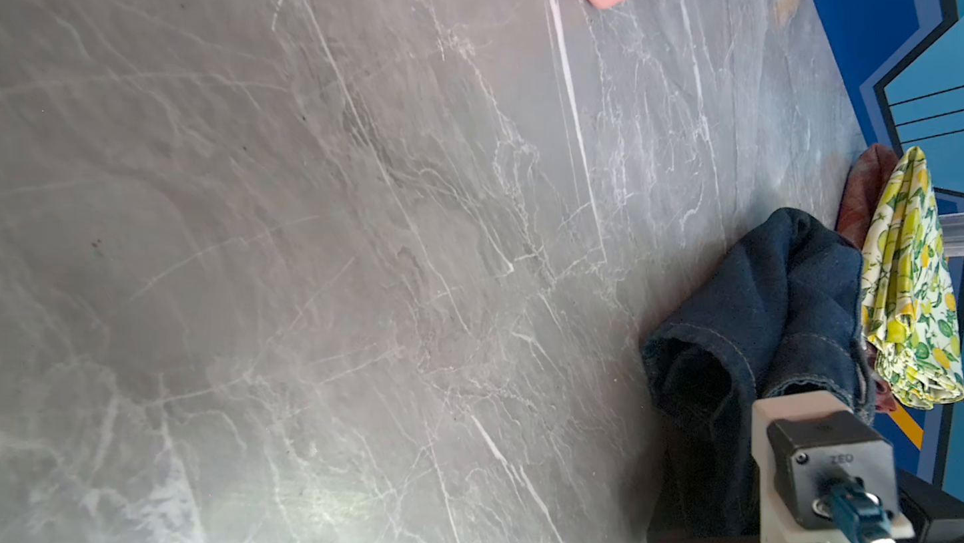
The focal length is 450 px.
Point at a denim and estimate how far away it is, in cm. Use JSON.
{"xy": [761, 336], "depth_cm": 26.0}
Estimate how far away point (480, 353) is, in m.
0.202
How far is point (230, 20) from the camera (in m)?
0.136
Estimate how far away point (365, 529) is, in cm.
17.4
